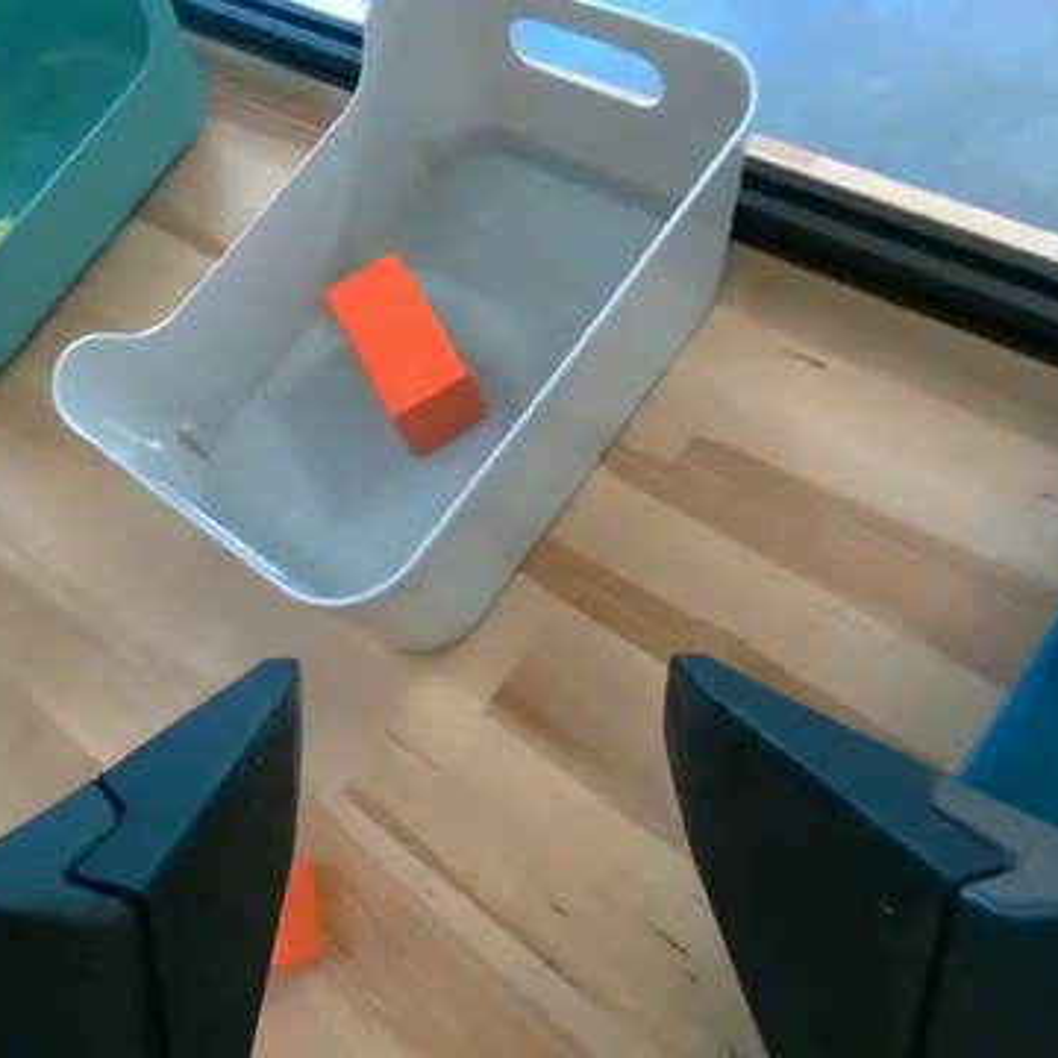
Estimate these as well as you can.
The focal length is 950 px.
Q1. the orange cube at pixel (421, 380) how wide
Roughly is fine. Don't use digits.
A1. Three centimetres.

Q2. What does the orange cube at pixel (421, 380) measure lengthwise? Roughly is fine. Don't use digits.
A2. Seven centimetres.

Q3. What's the z-distance of the orange cube at pixel (421, 380) from the camera? Roughly is fine. Don't use digits.
A3. Thirty-one centimetres.

